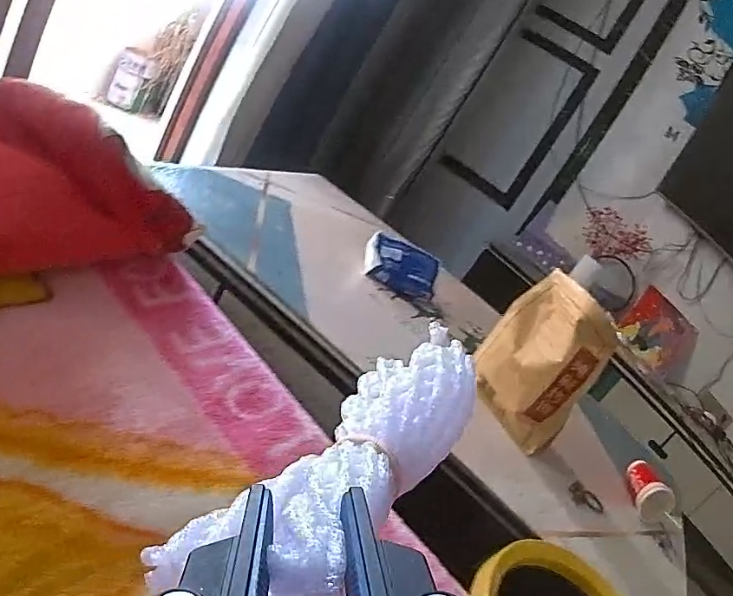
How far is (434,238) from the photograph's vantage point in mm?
2547

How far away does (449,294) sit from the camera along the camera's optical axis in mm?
1238

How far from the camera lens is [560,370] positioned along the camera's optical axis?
77.4 cm

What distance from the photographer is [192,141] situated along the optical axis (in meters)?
1.839

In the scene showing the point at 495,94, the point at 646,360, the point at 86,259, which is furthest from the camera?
the point at 495,94

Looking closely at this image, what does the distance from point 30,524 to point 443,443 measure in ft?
0.614

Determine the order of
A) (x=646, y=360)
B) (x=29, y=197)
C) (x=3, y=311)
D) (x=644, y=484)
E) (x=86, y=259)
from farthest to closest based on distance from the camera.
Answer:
(x=646, y=360) → (x=644, y=484) → (x=86, y=259) → (x=29, y=197) → (x=3, y=311)

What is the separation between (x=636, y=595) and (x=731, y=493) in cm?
146.6

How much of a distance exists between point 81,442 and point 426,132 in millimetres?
2130

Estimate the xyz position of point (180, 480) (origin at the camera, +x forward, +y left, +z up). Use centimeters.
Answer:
(26.5, 10.0, -9.8)

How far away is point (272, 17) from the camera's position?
1.585m

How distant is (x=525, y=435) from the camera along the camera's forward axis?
0.823 m

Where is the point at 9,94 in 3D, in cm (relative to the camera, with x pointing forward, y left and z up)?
(37.4, 30.8, 19.7)

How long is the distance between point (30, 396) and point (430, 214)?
238.9 cm

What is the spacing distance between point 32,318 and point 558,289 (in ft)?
2.459

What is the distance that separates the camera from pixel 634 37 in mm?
2005

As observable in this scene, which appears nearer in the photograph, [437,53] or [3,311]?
[3,311]

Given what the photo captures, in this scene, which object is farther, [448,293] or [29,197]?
[448,293]

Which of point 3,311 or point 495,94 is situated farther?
point 495,94

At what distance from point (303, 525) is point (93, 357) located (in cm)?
23.8

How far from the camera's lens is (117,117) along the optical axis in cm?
247.1

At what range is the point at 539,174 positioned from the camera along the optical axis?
7.599ft

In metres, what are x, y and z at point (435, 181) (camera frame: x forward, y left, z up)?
(2.510, -0.332, 0.560)
